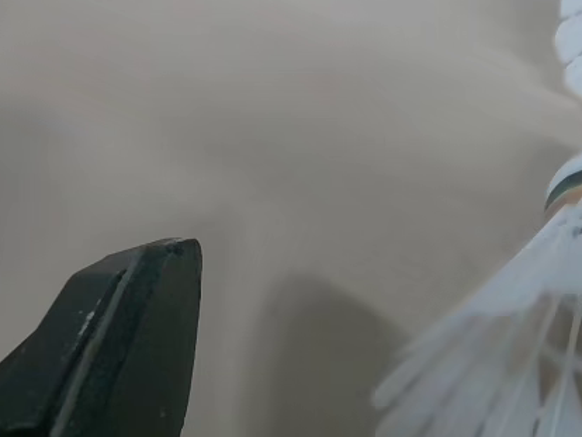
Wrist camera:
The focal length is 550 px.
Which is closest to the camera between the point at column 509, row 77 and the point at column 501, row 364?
the point at column 501, row 364
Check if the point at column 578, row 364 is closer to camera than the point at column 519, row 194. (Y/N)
Y
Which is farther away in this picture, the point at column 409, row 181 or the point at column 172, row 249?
the point at column 409, row 181
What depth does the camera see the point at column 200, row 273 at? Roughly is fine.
9 centimeters
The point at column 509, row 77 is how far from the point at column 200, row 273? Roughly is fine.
10 centimeters
